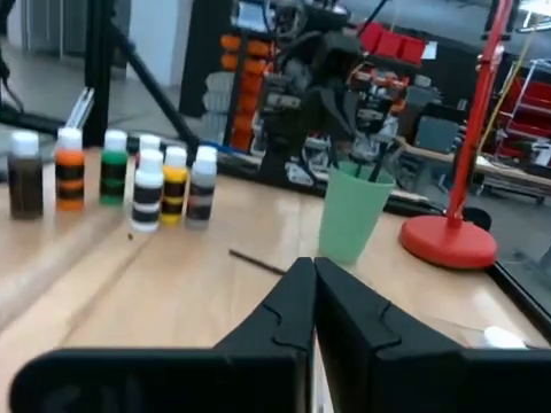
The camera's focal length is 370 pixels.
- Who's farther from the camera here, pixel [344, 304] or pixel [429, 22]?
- pixel [429, 22]
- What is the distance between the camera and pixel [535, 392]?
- roughly 0.036 metres
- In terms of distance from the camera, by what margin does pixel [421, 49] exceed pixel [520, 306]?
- roughly 1.525 metres
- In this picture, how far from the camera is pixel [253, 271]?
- roughly 0.446 metres
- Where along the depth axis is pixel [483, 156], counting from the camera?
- roughly 2.418 metres
